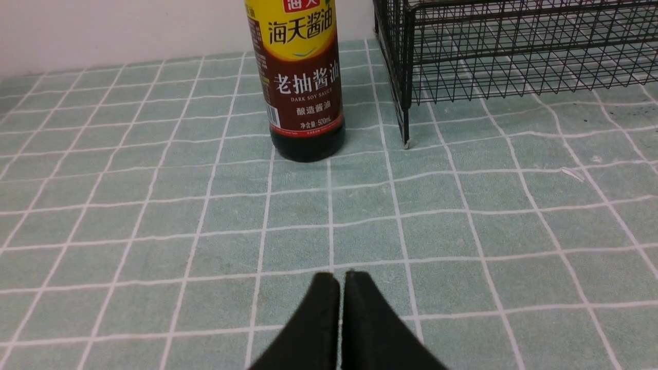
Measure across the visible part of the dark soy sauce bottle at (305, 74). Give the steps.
Physical size ≈ 5.9 cm
Endpoints: (260, 78), (340, 72)
Size in pixels = √((340 − 260)² + (78 − 72)²) = 80 px
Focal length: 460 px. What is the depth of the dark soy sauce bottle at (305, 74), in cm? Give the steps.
Depth = focal length × physical size / size in pixels = 460 × 5.9 / 80 = 33.9 cm
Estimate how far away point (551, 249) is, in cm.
28.5
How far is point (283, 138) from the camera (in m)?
0.359
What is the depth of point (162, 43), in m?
0.533
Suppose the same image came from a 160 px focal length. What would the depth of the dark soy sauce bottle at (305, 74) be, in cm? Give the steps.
Depth = focal length × physical size / size in pixels = 160 × 5.9 / 80 = 11.8 cm
